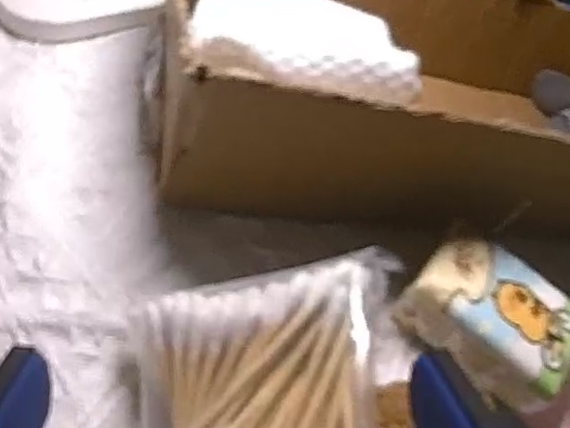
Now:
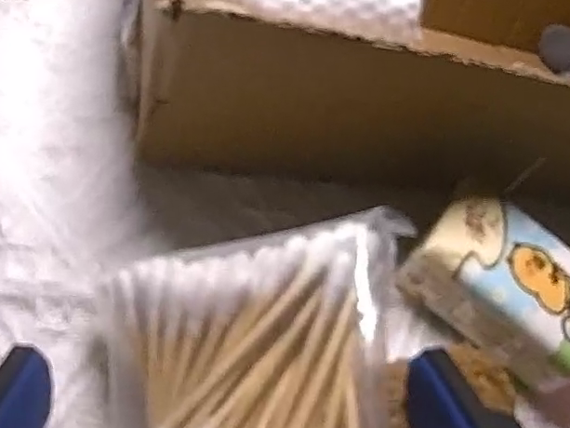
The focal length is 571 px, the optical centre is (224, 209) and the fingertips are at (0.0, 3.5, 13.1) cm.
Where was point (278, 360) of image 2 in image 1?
[286, 376]
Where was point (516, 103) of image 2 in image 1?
[502, 154]
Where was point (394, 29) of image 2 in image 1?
[392, 91]
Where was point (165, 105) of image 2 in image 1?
[187, 155]
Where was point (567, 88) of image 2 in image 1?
[549, 140]
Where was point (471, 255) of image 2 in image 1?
[459, 291]
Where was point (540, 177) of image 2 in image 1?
[527, 217]
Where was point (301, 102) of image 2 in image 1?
[308, 155]
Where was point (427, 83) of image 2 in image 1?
[420, 138]
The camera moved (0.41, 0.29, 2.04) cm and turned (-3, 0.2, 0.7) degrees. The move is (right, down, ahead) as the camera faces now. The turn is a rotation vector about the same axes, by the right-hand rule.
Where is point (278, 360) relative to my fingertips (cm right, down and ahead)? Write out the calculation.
Same point in image 1: (286, 376)
Lens distortion: too large to triangulate
Depth by eye ~ 10.4 cm
Right of the camera = (x - centre x) * depth / focal length = (278 - 224) * 10.4 / 571 = 1.0 cm
Down from the camera = (y - centre y) * depth / focal length = (360 - 209) * 10.4 / 571 = 2.8 cm
Offset = (right, down, depth) - fingertips = (1.0, 2.8, 10.4) - (0.0, 3.5, 13.1) = (1.0, -0.7, -2.7) cm
Would the fingertips close on that exact spot? maybe
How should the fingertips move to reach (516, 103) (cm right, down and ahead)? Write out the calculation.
Same point in image 1: (502, 154)
Lens distortion: too large to triangulate
Depth by eye ~ 15.9 cm
Right of the camera ~ 9.1 cm
Down from the camera ~ -3.3 cm
Offset = (right, down, depth) - fingertips = (9.1, -3.3, 15.9) - (0.0, 3.5, 13.1) = (9.1, -6.8, 2.8) cm
Would the fingertips close on that exact spot? no
